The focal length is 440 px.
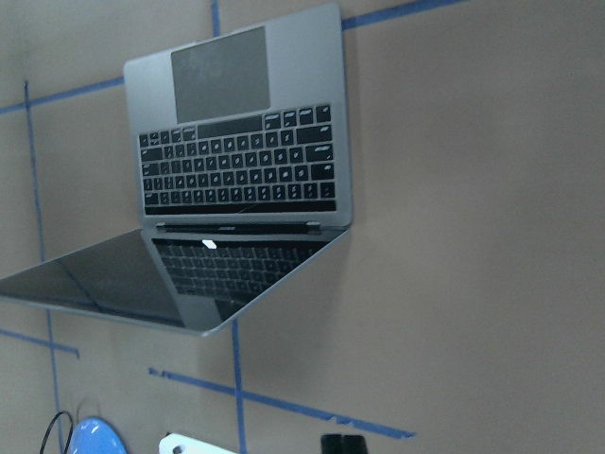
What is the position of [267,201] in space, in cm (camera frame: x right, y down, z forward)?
(-3.8, -2.5, 46.6)

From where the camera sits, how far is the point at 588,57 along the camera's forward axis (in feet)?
1.05

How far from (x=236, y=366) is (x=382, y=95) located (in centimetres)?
34.7

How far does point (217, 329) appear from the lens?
254 millimetres

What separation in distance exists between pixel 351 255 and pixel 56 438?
66.0cm

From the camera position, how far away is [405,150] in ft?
1.29

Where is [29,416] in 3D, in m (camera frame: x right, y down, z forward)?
(-0.497, 0.347, 0.789)

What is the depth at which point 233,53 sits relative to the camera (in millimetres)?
471

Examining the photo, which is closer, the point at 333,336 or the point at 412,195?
the point at 412,195

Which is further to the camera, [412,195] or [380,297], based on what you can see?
[380,297]

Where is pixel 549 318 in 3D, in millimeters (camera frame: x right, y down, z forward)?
(197, 74, 349)

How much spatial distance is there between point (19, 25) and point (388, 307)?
2.335 ft

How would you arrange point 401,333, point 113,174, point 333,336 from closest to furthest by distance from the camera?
point 401,333 → point 333,336 → point 113,174

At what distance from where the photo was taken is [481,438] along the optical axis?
0.39m

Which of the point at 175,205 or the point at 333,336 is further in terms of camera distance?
the point at 175,205

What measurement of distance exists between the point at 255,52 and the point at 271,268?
244 millimetres

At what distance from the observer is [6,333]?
0.80 m

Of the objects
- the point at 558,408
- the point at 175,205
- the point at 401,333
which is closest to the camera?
the point at 558,408

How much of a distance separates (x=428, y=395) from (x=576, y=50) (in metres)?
0.31

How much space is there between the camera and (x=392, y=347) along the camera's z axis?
419 millimetres

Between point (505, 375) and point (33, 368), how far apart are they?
766 millimetres

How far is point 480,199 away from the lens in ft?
1.20

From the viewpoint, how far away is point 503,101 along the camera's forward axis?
351mm
